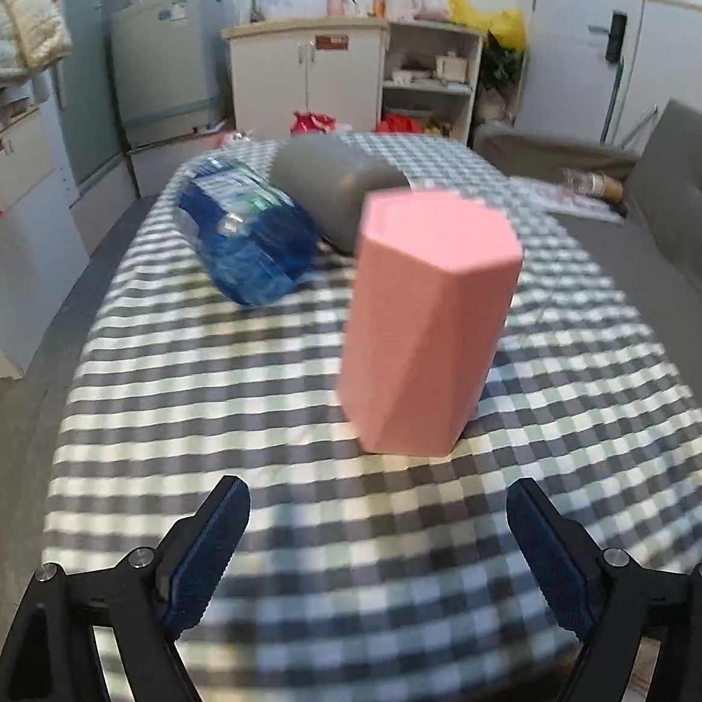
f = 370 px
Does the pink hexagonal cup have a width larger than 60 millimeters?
No.

